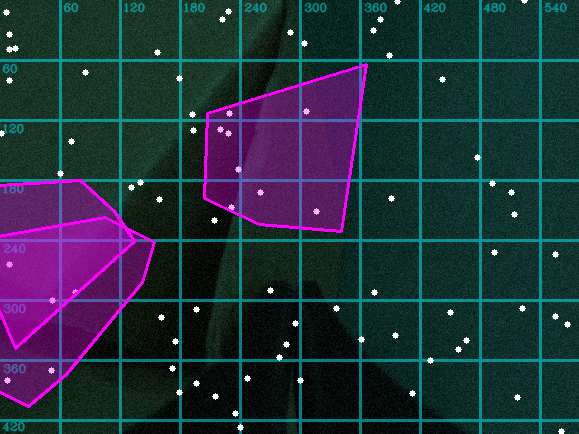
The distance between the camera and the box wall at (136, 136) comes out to 11 centimetres.
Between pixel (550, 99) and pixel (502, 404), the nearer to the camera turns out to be pixel (502, 404).
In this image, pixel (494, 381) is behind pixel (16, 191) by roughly 14 centimetres.
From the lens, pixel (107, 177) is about 10 centimetres away.
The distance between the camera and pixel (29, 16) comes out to 13 centimetres.
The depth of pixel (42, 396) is 29 centimetres.
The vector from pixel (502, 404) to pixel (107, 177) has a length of 23 centimetres.
